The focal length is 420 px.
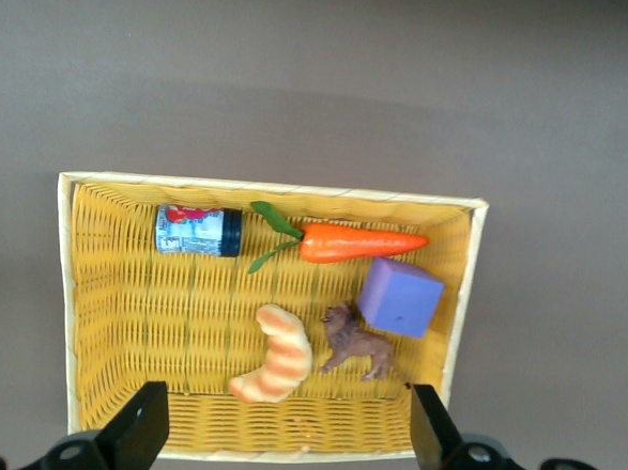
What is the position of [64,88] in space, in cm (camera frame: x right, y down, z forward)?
(-23.8, -14.0, 39.8)

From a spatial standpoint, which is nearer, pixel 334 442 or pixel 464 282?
pixel 464 282

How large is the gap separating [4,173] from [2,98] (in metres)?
0.070

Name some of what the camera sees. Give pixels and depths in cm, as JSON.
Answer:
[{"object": "carrot", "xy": [356, 244], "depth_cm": 42.5}, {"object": "small can", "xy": [198, 231], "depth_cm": 38.7}, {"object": "purple block", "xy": [400, 298], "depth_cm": 41.0}, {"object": "striped croissant", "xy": [277, 356], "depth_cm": 44.0}, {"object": "yellow basket", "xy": [265, 186], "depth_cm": 37.1}]

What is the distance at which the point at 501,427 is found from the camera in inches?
20.76

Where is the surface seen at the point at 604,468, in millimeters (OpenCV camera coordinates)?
(405, 326, 558)

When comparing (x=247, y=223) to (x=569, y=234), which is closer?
(x=247, y=223)

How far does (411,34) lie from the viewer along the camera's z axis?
418 mm

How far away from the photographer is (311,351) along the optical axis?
0.476m

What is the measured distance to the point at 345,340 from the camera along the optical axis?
1.455ft

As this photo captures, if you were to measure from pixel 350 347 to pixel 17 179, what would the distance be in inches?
14.86

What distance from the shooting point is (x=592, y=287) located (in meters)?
0.498

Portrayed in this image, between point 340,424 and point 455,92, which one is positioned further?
point 340,424

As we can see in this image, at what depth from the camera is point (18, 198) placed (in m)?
0.414

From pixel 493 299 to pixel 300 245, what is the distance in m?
0.248

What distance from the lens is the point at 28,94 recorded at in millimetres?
397

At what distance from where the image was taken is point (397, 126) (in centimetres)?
43.6

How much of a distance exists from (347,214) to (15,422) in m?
0.438
